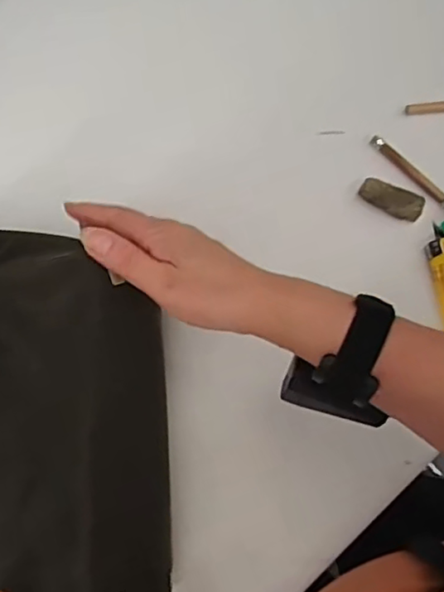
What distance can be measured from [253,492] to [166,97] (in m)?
0.343

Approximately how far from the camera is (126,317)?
40.3cm

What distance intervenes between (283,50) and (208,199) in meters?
0.145

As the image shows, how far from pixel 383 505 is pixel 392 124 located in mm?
311

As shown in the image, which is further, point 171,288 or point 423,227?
point 423,227

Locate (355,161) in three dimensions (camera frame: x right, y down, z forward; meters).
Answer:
(0.112, -0.113, 0.517)

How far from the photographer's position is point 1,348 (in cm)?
42.0

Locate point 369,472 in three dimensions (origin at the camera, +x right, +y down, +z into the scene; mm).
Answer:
(113, 137, 474)

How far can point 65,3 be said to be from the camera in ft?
1.792

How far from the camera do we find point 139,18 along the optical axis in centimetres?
54.6

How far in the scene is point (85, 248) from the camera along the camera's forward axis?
37.7 centimetres

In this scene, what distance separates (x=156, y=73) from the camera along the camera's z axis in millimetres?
543

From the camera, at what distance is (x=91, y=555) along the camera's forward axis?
361 millimetres

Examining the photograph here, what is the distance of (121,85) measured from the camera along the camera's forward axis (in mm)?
540

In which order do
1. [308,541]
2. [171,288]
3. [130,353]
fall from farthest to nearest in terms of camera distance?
[308,541] → [130,353] → [171,288]

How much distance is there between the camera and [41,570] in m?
0.373

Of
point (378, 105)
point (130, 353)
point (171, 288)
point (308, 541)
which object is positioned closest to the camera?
point (171, 288)

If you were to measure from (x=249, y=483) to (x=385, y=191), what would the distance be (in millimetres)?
259

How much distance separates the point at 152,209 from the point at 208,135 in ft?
0.267

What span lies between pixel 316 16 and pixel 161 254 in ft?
0.995

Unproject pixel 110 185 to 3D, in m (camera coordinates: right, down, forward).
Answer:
(-0.098, -0.097, 0.537)

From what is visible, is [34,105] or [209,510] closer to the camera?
[209,510]

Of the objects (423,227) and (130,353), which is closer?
(130,353)
